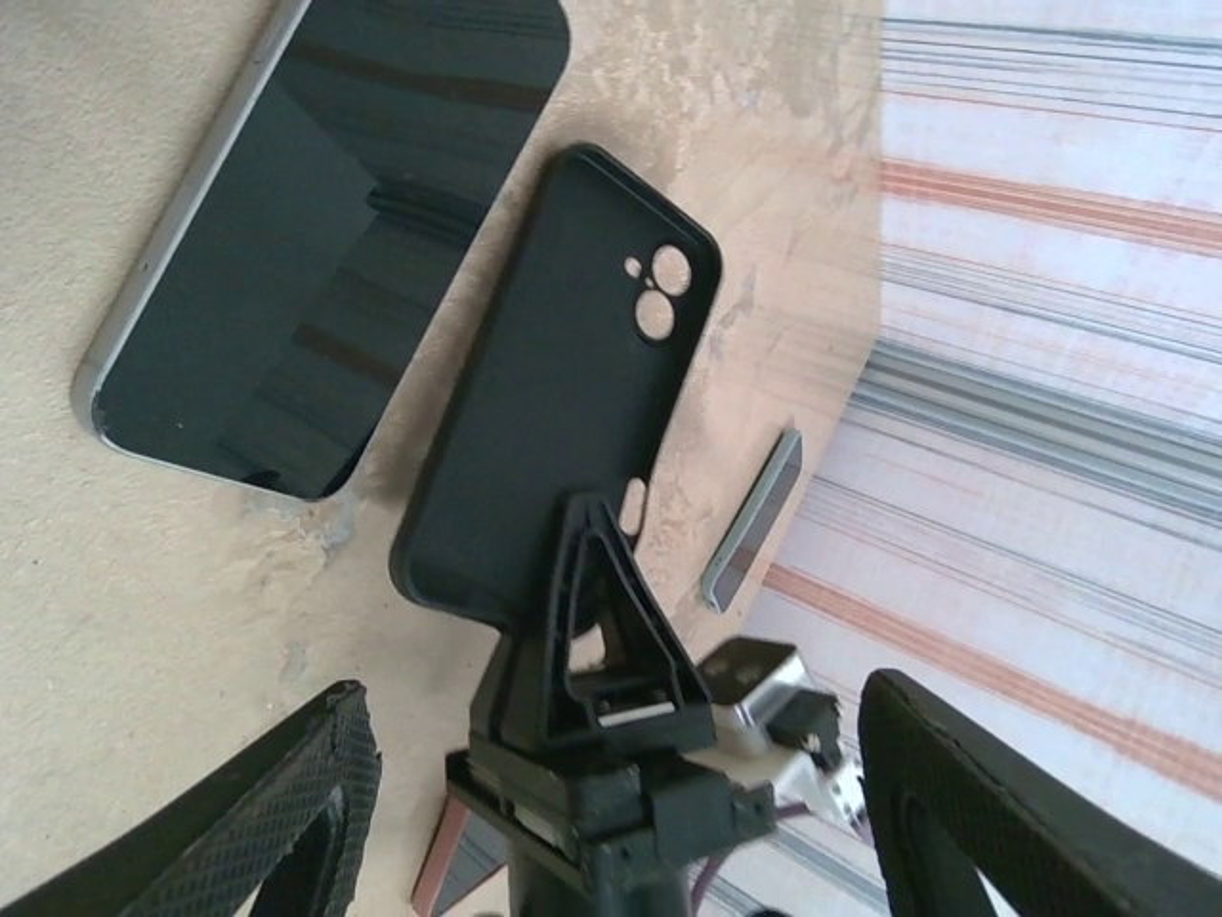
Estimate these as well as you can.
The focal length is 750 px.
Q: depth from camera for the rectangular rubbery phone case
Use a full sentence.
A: The rectangular rubbery phone case appears at a camera distance of 9.4 inches.
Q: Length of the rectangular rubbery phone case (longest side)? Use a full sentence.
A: End to end, the rectangular rubbery phone case spans about 5.8 inches.
